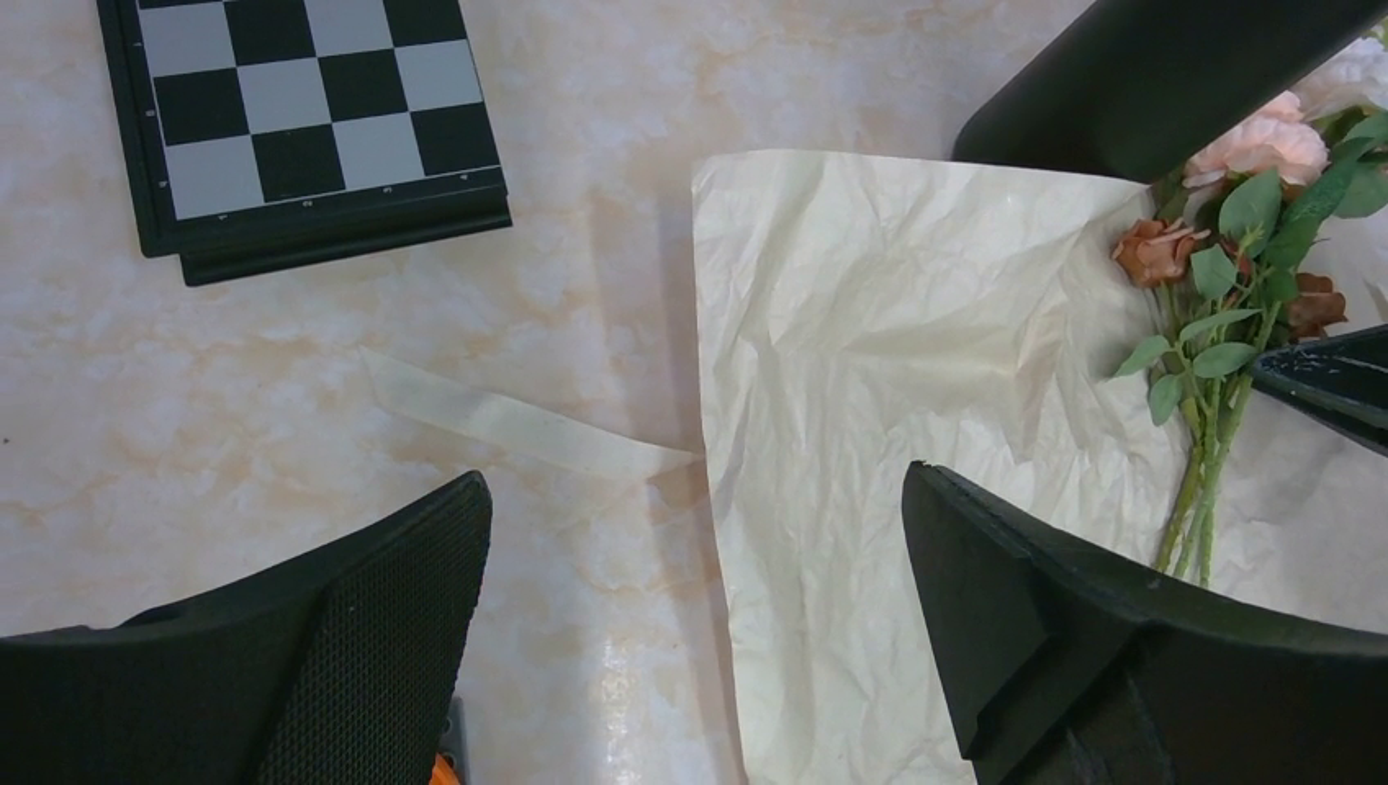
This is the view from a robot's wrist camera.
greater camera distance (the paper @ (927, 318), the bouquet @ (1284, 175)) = bouquet
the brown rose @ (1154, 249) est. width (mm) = 38
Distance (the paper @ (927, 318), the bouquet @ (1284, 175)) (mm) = 252
